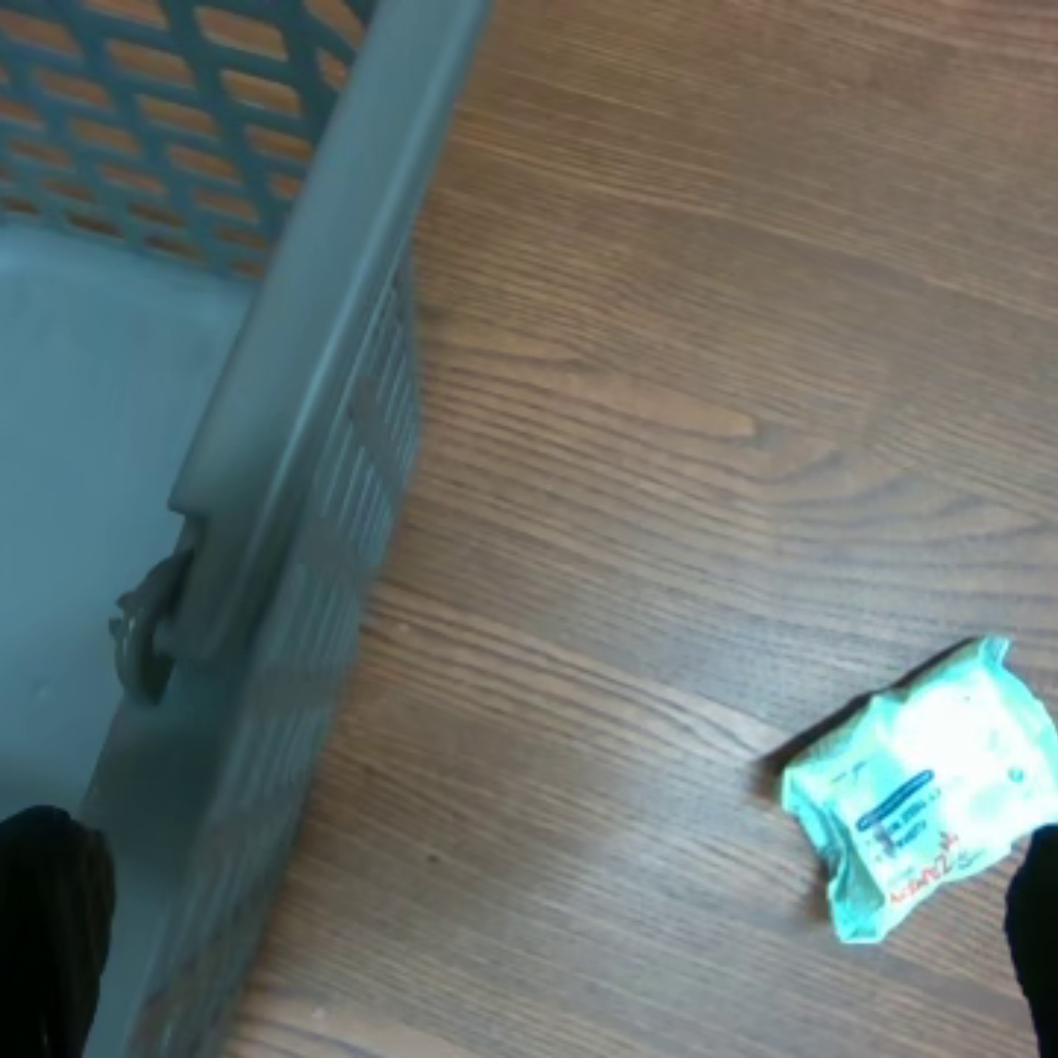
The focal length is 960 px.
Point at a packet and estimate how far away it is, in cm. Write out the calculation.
Pixel: (936, 777)
Edges: (817, 851), (1047, 720)
Span in pixels = √((1047 − 817)² + (851 − 720)²) = 265 px
Physical span ≈ 10.3 cm
Distance = focal length × physical span / span in pixels = 960 × 10.3 / 265 = 37.3 cm
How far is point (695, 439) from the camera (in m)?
0.415
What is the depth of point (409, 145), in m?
0.163
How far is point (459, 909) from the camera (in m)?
0.382
